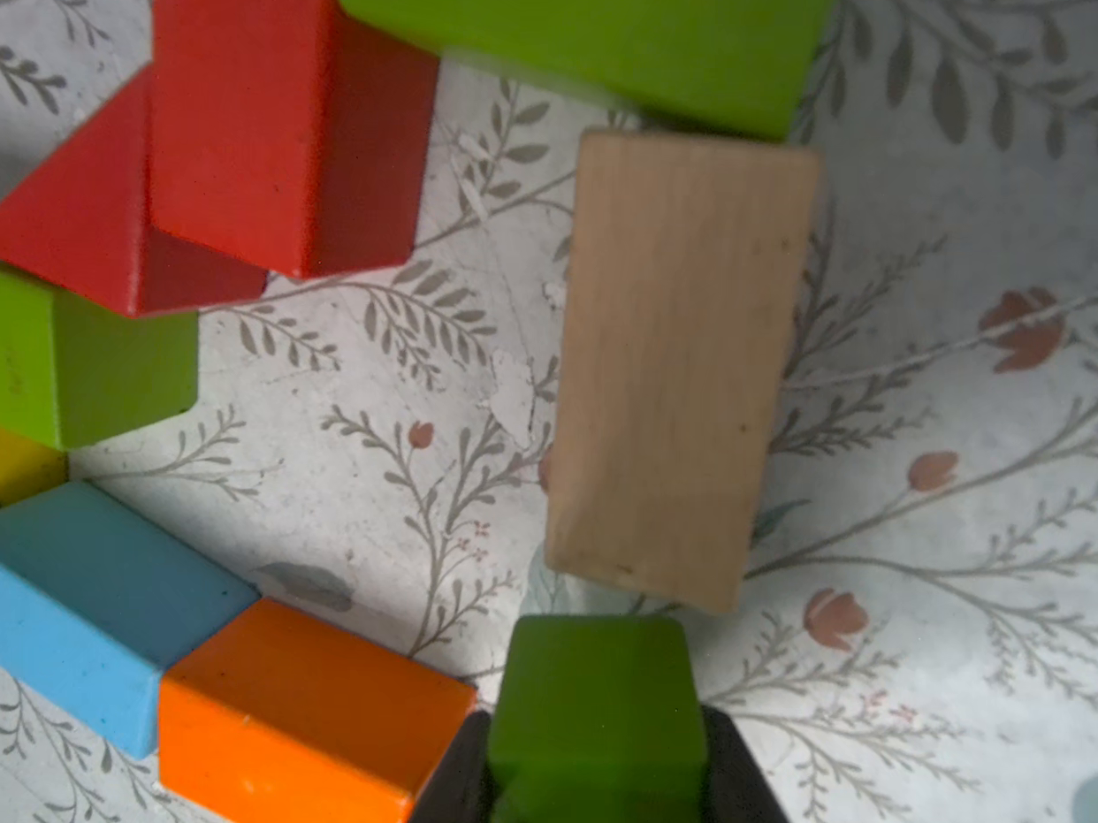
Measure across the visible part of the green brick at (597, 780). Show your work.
Actual size ~ 2.7 cm
Edges: (494, 780), (702, 780)
Apparent size = 702 - 494 = 208 px
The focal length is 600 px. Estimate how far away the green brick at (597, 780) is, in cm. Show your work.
Depth = focal length * actual size / apparent size = 600 * 2.7 / 208 = 7.8 cm
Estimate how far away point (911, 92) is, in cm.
8.9
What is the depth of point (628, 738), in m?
0.081
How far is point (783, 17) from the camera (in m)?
0.066
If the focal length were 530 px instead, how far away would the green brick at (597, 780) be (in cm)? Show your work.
Depth = focal length * actual size / apparent size = 530 * 2.7 / 208 = 6.9 cm
